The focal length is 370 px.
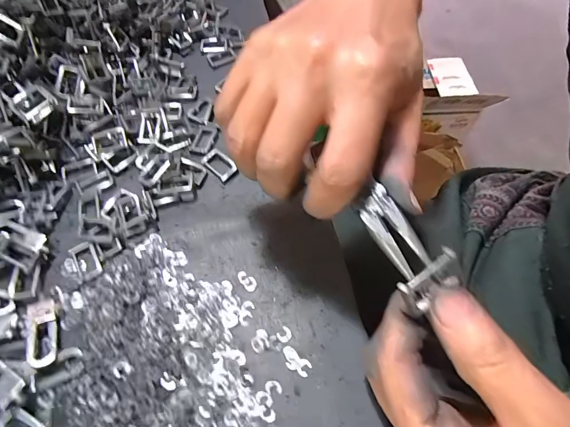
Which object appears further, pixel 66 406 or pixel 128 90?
pixel 128 90

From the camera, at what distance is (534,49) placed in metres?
1.77

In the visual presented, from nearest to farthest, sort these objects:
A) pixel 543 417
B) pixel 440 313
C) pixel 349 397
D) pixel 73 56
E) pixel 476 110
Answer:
pixel 543 417 < pixel 440 313 < pixel 349 397 < pixel 73 56 < pixel 476 110

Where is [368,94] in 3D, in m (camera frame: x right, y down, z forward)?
(0.032, -0.047, 0.151)

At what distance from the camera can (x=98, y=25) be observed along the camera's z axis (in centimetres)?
29.9

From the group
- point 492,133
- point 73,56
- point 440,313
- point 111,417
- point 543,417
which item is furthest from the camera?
point 492,133

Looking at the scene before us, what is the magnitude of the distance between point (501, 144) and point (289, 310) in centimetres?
153.2

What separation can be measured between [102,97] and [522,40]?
2012mm

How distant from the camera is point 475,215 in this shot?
0.36m

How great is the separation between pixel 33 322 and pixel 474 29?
1.97 metres

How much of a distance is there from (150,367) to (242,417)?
2.13 inches

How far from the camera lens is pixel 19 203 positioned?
24.7cm

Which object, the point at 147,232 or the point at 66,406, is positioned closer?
the point at 66,406

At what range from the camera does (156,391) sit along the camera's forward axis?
0.19 metres

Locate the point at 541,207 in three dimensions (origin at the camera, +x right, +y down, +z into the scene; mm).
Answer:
(220, -5, 342)

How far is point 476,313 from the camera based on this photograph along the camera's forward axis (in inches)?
5.67

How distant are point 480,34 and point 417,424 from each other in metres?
1.96

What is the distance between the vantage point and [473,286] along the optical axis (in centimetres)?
32.2

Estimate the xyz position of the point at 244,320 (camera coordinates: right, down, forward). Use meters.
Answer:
(-0.024, 0.061, 0.214)

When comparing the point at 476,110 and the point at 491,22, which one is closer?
the point at 476,110

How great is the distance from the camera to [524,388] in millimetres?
129

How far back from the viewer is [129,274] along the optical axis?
0.22m
